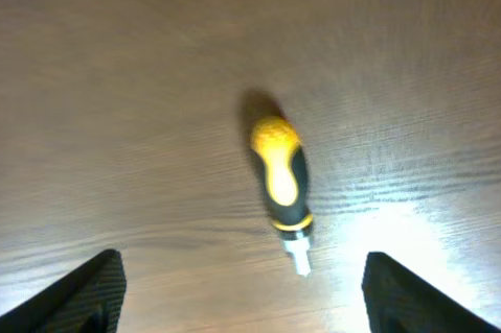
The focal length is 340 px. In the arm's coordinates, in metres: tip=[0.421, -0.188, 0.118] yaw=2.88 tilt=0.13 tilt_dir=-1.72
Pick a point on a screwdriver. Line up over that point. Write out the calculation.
Screwdriver: pixel (274, 138)
Going straight down, the gripper lands at: (246, 141)
Gap right in the picture ~ 0.015 m
Gap up in the picture ~ 0.009 m
Picture right, in the arm's axes = (cos(yaw), sin(yaw)) = (cos(2.88), sin(2.88)) = (-0.966, 0.259)
Picture up, in the arm's axes = (-sin(yaw), cos(yaw)) = (-0.259, -0.966)
Move = gap right * picture right + gap up * picture up = 0.015 * (-0.966, 0.259) + 0.009 * (-0.259, -0.966) = (-0.017, -0.005) m
Target = tip + move = (0.421, -0.188) + (-0.017, -0.005) = (0.404, -0.193) m
Length of the move = sqrt((-0.017)**2 + (-0.005)**2) = 0.018 m
Lined up to begin with (within 0.02 m)? 0.018 < 0.02, so yes
